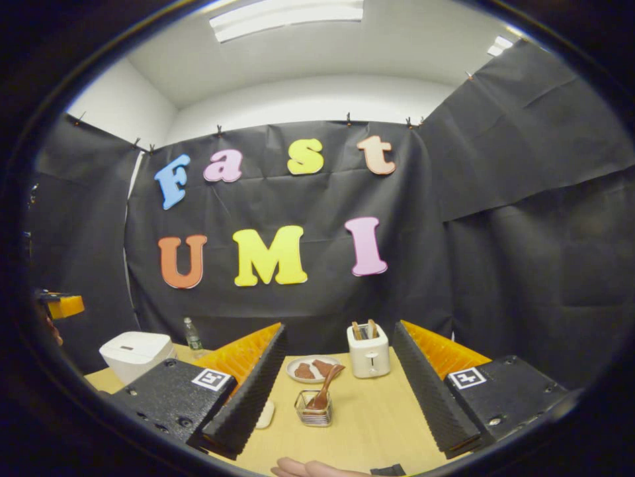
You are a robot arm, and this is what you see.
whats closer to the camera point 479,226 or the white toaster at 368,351 white toaster at 368,351
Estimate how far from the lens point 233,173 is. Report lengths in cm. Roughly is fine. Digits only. 109
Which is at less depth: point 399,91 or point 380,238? point 380,238
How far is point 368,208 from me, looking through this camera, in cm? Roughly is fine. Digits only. 104
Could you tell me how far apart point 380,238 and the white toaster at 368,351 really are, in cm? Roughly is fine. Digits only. 61
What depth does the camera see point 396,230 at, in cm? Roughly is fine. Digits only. 100
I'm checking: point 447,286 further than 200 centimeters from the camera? no
